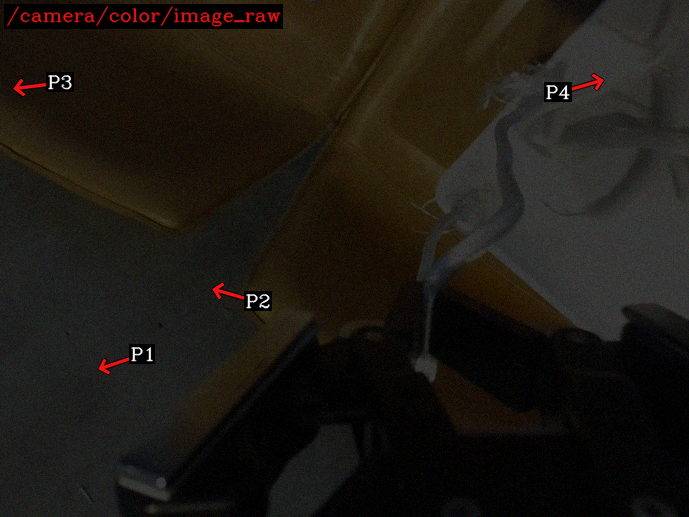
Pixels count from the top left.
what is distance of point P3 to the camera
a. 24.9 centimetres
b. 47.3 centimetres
b
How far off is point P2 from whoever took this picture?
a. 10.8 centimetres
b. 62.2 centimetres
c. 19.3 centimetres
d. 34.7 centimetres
b
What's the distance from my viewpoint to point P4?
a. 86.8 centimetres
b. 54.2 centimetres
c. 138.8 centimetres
b
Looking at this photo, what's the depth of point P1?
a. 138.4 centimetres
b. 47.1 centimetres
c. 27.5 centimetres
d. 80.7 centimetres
b
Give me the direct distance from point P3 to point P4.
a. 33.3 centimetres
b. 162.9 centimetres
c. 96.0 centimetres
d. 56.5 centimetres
d
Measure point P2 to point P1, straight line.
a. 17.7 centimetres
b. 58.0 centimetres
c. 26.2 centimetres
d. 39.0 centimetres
a
